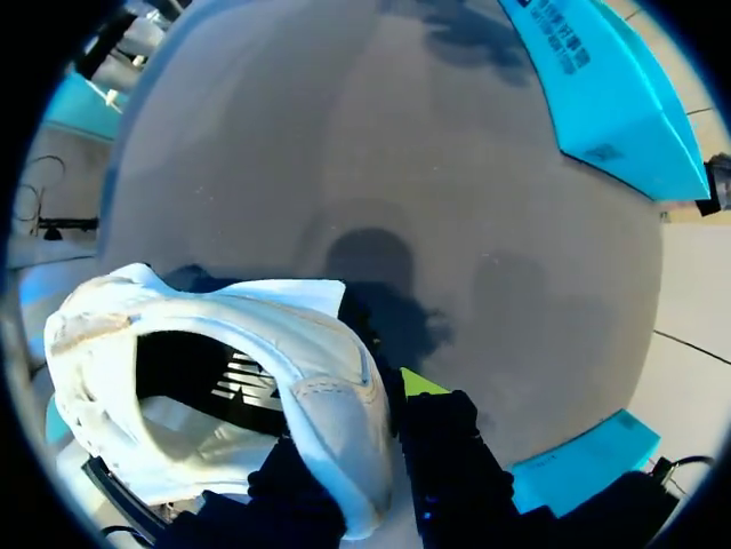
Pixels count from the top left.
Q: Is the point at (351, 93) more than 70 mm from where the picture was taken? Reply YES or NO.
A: YES
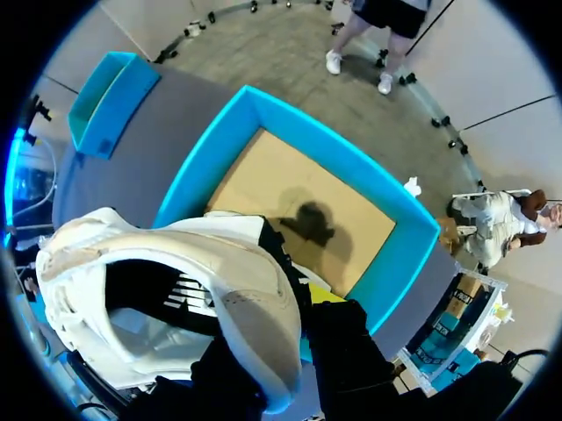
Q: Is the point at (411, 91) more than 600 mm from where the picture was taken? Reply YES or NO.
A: YES
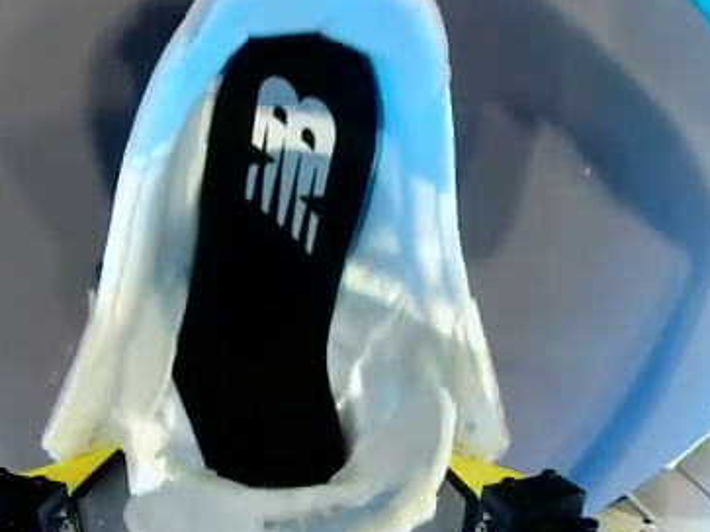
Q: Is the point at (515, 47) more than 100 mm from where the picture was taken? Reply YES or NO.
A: YES
